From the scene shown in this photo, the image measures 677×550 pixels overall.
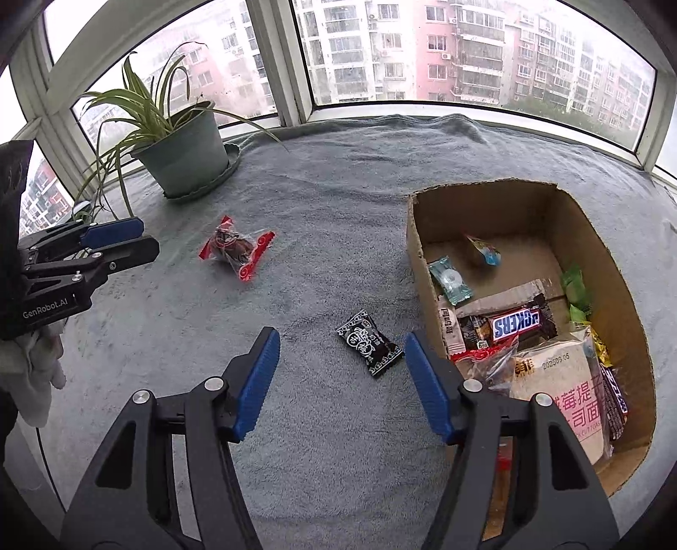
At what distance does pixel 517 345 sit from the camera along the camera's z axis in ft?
0.38

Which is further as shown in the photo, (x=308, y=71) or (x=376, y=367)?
(x=308, y=71)

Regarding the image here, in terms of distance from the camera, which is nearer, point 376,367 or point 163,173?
point 376,367

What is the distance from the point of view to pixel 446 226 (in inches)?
8.46

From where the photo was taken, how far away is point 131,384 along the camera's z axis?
0.19m

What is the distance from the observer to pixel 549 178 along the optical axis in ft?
0.90

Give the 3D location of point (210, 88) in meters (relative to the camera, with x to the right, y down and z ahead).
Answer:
(-0.257, -0.358, 0.382)

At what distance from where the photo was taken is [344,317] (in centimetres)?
20.7

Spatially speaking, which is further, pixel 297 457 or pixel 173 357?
pixel 173 357

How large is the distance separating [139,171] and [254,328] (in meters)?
0.61

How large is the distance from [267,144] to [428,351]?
43.2cm

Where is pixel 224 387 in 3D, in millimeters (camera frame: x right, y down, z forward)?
(-37, 38, 71)

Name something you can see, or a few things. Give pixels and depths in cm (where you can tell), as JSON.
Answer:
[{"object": "pale bread packet", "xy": [559, 372]}, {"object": "black sachet", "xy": [369, 344], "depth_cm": 18.2}, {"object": "open box", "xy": [419, 237]}, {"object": "green potted spider plant", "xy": [182, 144], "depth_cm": 27.7}]

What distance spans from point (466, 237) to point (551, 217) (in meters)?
0.11

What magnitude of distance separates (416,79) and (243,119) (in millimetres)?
301

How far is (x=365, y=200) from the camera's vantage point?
0.926 feet

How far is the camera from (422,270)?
0.16 metres

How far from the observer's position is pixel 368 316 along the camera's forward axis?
0.646ft
